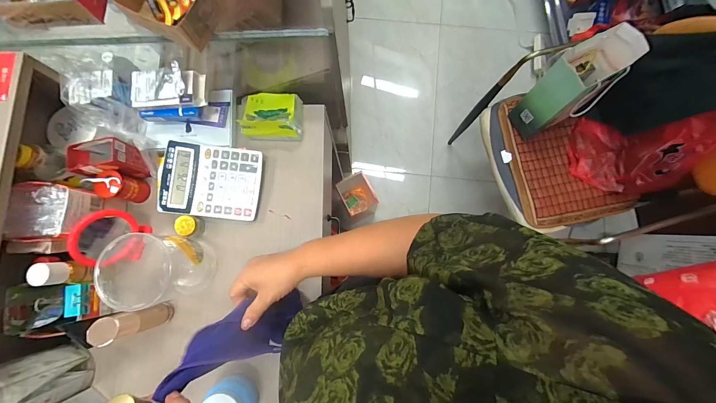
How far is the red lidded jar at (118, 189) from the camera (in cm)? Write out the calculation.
Edge pixels: (92, 182), (150, 191)
Physical size ≈ 11.3 cm
Size in the image = √((150 - 92)² + (191 - 182)²) = 59 px
Focal length ≈ 300 px
Distance from the camera = focal length × physical size / size in the image = 300 × 11.3 / 59 = 57.5 cm
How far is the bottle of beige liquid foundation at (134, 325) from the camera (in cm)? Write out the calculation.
Edge pixels: (85, 338), (173, 305)
Physical size ≈ 15.8 cm
Size in the image = √((173 - 85)² + (338 - 305)²) = 94 px
Distance from the camera = focal length × physical size / size in the image = 300 × 15.8 / 94 = 50.4 cm
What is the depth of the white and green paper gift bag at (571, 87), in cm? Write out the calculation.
Edge pixels: (632, 25), (521, 137)
Physical size ≈ 44.7 cm
Size in the image = √((632 - 521)² + (137 - 25)²) = 158 px
Distance from the camera = focal length × physical size / size in the image = 300 × 44.7 / 158 = 84.9 cm
